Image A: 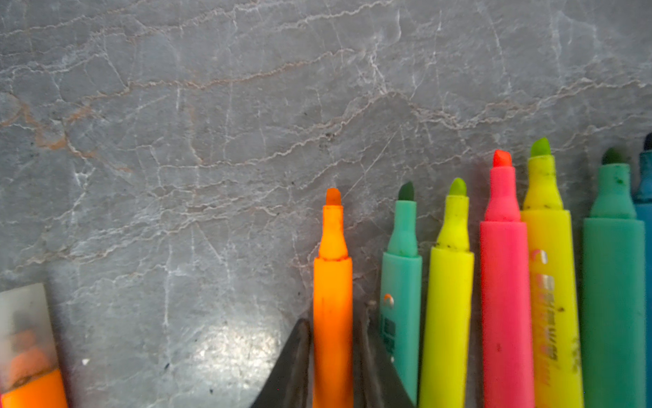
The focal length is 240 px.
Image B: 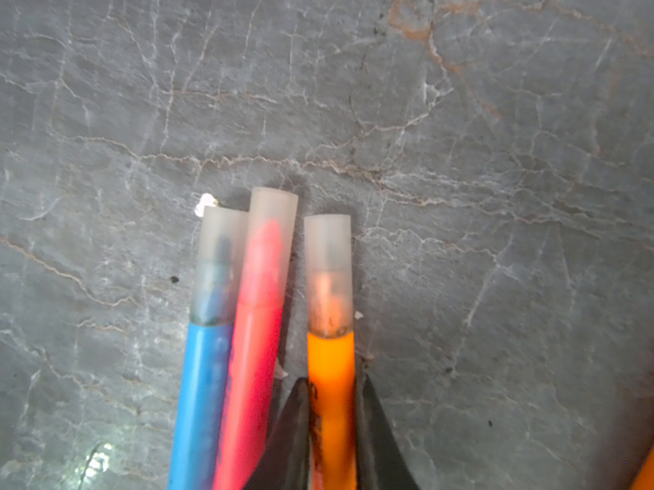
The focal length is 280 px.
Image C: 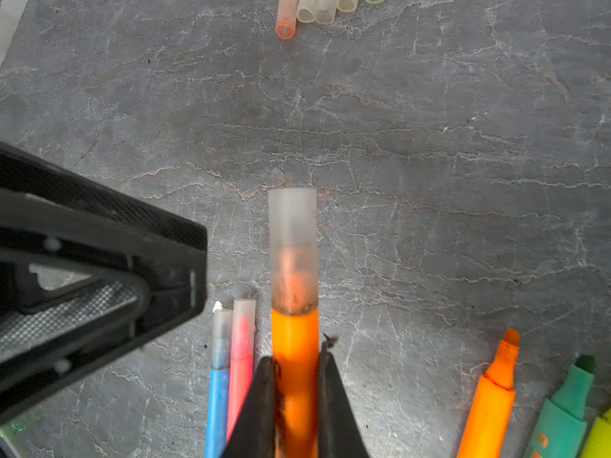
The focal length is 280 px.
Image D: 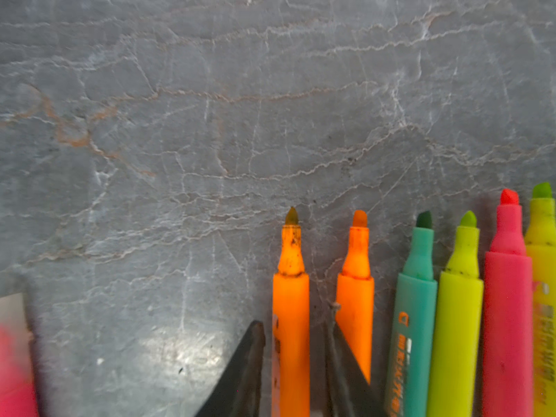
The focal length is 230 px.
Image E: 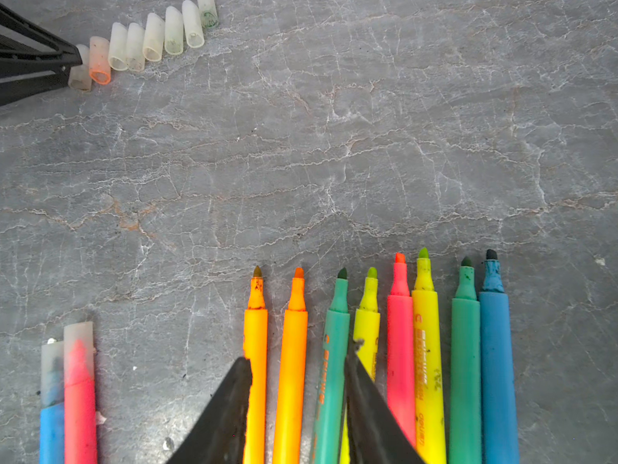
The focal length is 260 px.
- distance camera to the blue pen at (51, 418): 6.1 inches
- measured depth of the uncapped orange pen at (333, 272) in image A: 3.4 inches
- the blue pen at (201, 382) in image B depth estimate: 3.6 inches
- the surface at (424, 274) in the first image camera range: 3.8 inches
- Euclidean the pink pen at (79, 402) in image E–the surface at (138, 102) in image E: 8.4 inches
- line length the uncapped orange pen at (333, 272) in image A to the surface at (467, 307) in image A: 1.9 inches
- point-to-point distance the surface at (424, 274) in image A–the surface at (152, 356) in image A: 4.7 inches
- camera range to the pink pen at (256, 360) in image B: 3.5 inches
